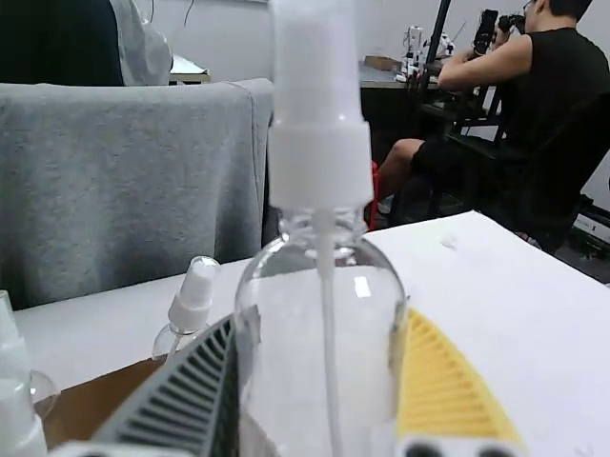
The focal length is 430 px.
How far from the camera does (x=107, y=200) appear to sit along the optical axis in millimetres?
456

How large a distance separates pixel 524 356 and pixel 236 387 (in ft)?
1.257

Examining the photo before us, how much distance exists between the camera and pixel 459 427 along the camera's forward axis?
77 mm

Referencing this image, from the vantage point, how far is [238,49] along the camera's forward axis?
2.359m

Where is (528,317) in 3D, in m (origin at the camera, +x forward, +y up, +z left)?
(0.452, -0.092, -0.232)

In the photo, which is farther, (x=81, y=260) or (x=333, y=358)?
(x=81, y=260)

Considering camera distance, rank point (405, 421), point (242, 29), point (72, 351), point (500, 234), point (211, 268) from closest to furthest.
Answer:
1. point (405, 421)
2. point (211, 268)
3. point (72, 351)
4. point (500, 234)
5. point (242, 29)

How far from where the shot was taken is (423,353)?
0.315 feet

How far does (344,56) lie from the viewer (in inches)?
3.14

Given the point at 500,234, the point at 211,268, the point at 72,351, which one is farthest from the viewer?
the point at 500,234

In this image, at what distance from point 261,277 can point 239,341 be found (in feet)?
0.058

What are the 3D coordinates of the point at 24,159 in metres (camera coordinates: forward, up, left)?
(0.385, 0.063, 0.252)

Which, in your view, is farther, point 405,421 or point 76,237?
point 76,237

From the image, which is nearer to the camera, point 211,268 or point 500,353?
point 211,268

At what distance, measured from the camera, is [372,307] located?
0.313ft

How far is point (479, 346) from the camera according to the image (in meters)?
0.412

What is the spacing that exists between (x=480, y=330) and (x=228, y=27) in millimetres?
2274

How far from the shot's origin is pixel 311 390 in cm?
9.6

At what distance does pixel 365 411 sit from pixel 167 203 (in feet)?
1.470

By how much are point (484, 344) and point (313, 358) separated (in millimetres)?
373

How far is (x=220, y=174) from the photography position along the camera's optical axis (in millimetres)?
540

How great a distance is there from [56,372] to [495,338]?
1.299 ft

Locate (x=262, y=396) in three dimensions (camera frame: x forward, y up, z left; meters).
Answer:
(0.100, -0.039, 0.010)
